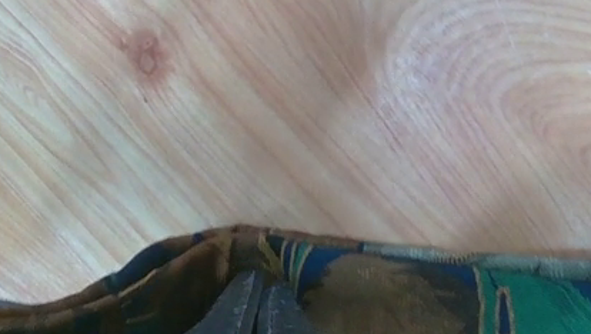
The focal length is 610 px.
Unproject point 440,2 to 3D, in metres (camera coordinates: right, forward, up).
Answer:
(0.032, 0.138, 0.036)

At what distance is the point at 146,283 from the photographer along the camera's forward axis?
0.399ft

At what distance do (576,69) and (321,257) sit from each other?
0.224ft

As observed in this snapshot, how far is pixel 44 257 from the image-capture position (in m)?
0.187

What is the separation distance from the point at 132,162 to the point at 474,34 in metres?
0.096

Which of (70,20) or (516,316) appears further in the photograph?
(70,20)

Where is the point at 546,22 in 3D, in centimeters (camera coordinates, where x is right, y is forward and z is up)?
(5.2, 13.0, 3.0)

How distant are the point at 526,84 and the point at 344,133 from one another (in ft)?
0.137

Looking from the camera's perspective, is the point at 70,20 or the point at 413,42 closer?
the point at 413,42

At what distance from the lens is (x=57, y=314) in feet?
0.338

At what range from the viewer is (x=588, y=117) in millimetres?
129

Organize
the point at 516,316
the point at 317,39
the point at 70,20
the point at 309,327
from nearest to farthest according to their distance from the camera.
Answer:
the point at 309,327
the point at 516,316
the point at 317,39
the point at 70,20

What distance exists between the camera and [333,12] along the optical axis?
0.147 meters

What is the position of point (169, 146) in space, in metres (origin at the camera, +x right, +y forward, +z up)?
(-0.034, 0.167, 0.005)

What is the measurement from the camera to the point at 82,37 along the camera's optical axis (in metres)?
0.174

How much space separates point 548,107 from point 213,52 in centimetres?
8.2

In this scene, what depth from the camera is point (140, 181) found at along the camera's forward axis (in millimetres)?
172

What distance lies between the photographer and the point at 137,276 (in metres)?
0.124

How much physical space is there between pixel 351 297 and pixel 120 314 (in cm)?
5.4

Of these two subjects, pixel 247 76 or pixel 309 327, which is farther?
pixel 247 76

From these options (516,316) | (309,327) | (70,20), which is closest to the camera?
(309,327)

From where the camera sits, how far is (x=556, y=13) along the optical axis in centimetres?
13.0
